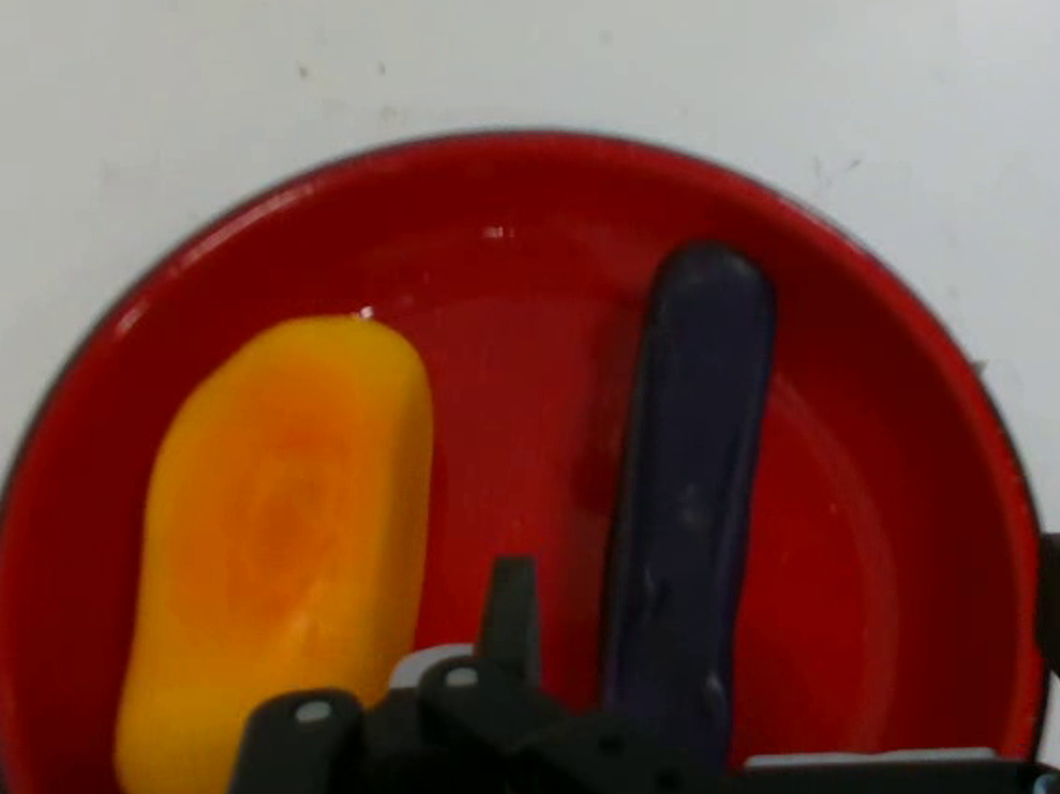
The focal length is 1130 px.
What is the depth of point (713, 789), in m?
0.104
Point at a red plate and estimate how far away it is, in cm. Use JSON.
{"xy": [509, 251], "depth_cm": 31.8}
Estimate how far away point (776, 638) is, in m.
0.273
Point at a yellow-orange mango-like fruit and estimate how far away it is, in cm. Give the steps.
Location: (285, 537)
Edges: (142, 556), (418, 592)
Size in pixels = sqrt((418 - 142)**2 + (592 - 556)**2) = 278 px
Actual size ~ 5.9 cm
Distance = focal length * actual size / size in pixels = 1130 * 5.9 / 278 = 24.0 cm
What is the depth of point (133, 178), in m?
0.330
